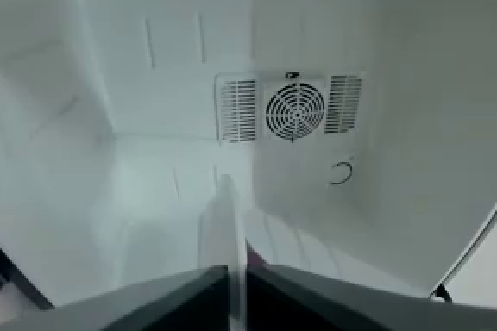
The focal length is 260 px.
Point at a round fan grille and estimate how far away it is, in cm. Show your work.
Position in the image: (290, 109)
Opposite edges: (273, 133), (317, 89)
Size in the image = sqrt((317 - 273)^2 + (133 - 89)^2) = 62 px
Real size ≈ 8.7 cm
Depth = focal length * real size / size in the image = 260 * 8.7 / 62 = 36.5 cm
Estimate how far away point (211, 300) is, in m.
0.090
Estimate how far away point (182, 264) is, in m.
0.354
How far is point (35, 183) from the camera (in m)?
0.190
